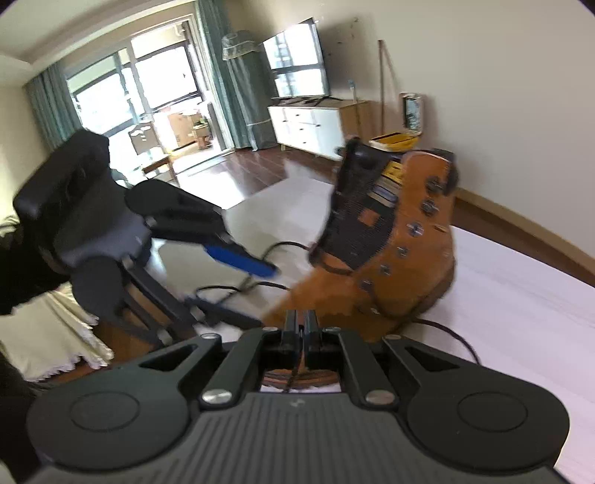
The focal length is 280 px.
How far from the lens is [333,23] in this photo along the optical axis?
5.208 feet

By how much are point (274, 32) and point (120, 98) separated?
2.33 m

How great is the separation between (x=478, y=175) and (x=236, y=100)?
9.545 ft

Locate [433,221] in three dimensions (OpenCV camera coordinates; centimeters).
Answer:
(10.2, -2.5, 19.1)

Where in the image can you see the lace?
[453,333]

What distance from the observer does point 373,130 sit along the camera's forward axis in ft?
6.26

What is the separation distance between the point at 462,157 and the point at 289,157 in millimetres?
1876

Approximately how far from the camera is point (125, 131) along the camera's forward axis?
3.02m

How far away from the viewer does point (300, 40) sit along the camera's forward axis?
6.021ft

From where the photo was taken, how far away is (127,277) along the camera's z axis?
0.524 feet

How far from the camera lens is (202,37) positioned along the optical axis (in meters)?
2.48

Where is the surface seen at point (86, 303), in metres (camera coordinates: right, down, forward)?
(-0.138, 0.032, 0.137)

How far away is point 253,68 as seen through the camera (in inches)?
104.47

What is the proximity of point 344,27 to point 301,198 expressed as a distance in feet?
6.26

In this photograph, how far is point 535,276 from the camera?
0.24 metres

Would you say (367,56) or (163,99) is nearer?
(367,56)

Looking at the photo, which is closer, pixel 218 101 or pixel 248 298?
pixel 248 298

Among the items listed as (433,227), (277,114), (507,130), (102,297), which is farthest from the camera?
(277,114)
